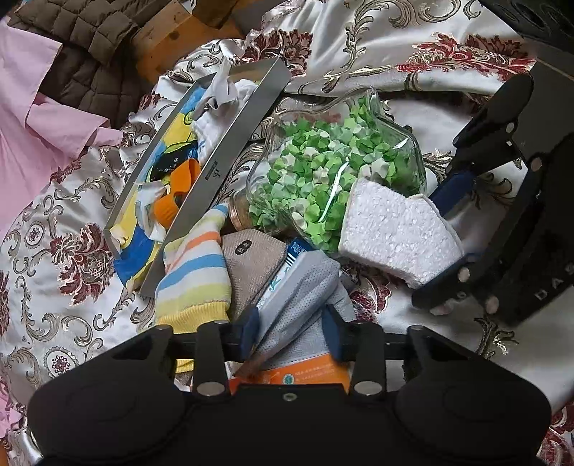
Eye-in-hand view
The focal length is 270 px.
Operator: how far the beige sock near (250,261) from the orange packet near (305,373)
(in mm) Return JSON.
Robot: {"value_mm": 90}
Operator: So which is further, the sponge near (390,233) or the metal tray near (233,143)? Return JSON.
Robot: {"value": "metal tray"}
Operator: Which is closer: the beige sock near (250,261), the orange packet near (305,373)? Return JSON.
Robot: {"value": "orange packet"}
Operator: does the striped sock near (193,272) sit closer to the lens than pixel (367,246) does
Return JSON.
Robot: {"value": false}
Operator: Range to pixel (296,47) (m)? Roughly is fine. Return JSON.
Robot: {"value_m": 0.32}
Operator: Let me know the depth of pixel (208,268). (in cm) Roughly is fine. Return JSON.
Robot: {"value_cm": 18}
